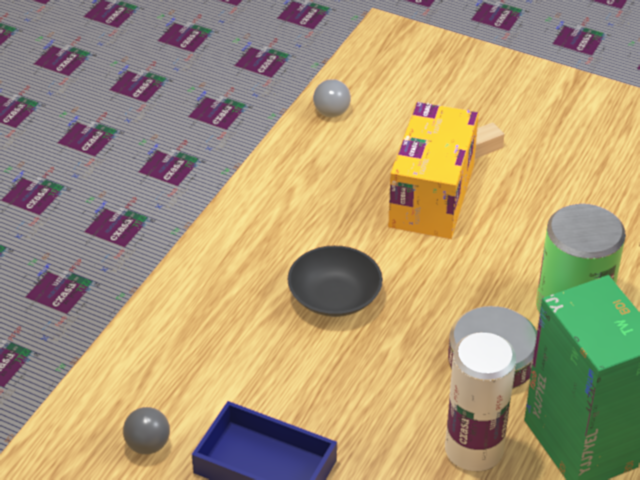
Operator: Based on this photo, what's the distance between the surface at (501, 398) and the box seen at (587, 381)? Measure in m.
Robot: 0.08 m
Operator: Tell me which of the box seen at (587, 381) and the block seen at (488, 140) is more distant from the lens.
Robot: The block
Operator: Measure the straight-line distance from the ball seen at (146, 430) to the surface at (432, 261). Measure in m.
Robot: 0.37 m
